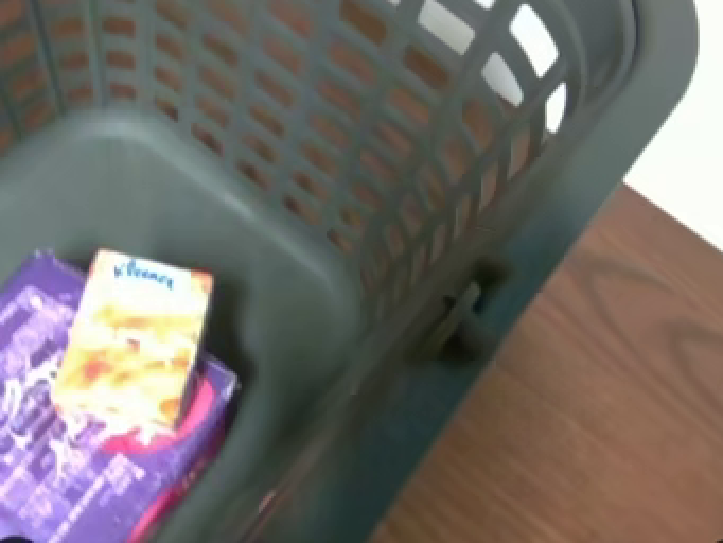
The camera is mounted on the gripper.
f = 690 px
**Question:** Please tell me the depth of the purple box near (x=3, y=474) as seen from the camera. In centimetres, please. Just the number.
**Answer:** 28.8

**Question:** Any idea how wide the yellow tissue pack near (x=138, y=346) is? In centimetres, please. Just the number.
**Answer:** 5.6

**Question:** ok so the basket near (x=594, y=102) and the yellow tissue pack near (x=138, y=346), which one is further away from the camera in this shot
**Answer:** yellow tissue pack

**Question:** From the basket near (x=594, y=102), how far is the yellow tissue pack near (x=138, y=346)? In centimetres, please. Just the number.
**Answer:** 20.6

